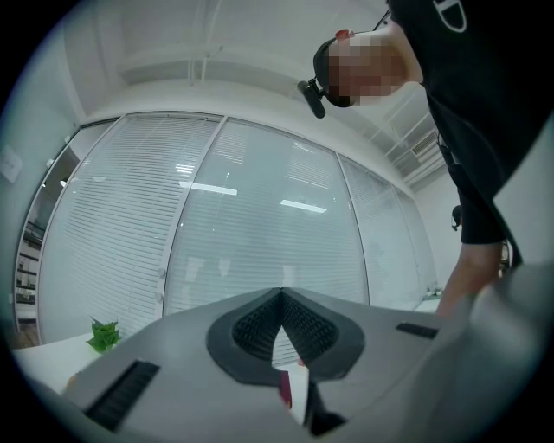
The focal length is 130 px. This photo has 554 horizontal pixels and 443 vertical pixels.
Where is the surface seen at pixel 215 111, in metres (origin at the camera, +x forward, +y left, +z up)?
(0.889, 0.554, 0.981)

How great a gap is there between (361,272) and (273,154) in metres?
1.033

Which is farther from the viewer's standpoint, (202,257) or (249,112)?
(249,112)

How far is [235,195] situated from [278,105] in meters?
1.421

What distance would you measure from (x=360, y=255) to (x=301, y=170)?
754 mm

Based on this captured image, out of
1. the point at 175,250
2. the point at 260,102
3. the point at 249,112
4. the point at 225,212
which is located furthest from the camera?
the point at 260,102

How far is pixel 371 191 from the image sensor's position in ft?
4.050

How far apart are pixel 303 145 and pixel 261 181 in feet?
2.034

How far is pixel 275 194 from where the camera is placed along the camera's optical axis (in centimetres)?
76.1

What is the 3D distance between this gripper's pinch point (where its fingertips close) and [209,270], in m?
0.521

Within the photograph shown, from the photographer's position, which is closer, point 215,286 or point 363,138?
point 215,286

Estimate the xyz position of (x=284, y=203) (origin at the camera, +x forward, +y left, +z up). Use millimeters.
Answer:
(757, -40, 103)

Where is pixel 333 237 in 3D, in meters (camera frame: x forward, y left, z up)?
(0.791, -0.358, -0.104)

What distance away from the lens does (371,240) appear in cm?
93.1

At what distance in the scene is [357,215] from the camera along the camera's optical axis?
3.190ft

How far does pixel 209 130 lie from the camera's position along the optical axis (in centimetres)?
78.4

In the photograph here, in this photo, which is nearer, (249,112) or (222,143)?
(222,143)

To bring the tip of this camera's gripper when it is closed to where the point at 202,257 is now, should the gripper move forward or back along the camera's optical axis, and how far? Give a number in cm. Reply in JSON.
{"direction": "forward", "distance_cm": 40.4}

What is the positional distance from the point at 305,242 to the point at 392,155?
3.371 meters

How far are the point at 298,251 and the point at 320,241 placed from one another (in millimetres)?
166

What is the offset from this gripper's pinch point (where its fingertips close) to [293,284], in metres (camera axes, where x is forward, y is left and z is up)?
(0.489, -0.072, -0.255)

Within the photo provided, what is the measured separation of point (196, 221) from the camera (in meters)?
0.562

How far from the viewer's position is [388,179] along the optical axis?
62.18 inches

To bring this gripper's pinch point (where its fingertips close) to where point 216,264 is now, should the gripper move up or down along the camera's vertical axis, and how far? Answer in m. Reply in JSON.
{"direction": "down", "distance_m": 0.135}

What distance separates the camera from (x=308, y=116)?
1422mm

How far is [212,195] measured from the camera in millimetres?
631

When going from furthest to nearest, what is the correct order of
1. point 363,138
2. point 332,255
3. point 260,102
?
point 363,138 → point 260,102 → point 332,255
